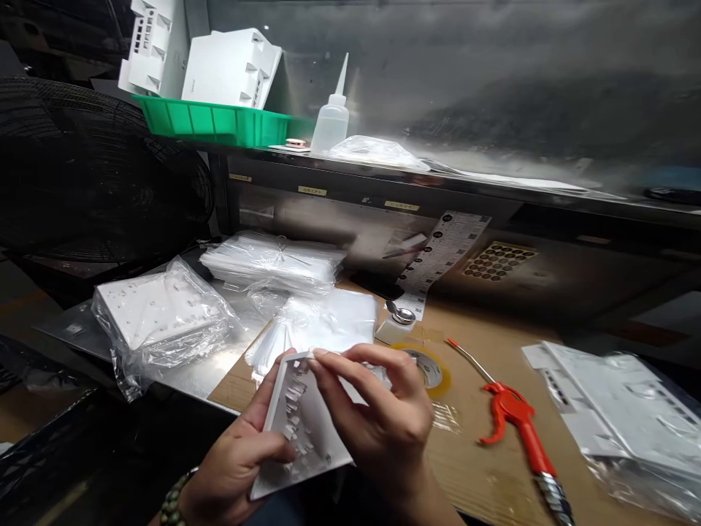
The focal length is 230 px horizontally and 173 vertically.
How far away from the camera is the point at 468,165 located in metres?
0.501

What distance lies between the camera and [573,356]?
1.791 ft

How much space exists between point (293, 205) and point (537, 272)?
2.590 feet

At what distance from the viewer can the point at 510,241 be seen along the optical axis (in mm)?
641

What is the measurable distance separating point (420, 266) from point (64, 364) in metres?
0.880

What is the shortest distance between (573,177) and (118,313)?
0.875 metres

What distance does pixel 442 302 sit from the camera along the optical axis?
2.173 feet

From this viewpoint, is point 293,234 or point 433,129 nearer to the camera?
point 433,129

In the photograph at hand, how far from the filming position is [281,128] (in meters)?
0.462

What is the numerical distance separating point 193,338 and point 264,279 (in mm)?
230

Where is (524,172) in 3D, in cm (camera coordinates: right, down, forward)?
(31.7, -22.3, 49.7)

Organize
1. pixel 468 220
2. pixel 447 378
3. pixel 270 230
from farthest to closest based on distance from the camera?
pixel 270 230, pixel 468 220, pixel 447 378

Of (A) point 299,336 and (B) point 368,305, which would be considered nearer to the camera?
(A) point 299,336

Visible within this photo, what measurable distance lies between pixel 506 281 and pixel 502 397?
0.361 metres

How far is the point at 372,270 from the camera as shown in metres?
0.687

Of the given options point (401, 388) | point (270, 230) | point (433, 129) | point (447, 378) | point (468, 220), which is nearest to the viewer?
point (401, 388)

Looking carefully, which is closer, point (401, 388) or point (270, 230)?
point (401, 388)

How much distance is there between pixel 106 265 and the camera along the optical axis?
822 millimetres

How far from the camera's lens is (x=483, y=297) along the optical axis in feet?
2.220

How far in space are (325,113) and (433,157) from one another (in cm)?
24.0

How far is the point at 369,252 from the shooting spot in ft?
2.249

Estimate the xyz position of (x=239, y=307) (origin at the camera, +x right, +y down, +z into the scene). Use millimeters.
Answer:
(-259, 137, 494)

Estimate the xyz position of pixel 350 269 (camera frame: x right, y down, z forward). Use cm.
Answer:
(-0.5, 2.7, 70.0)
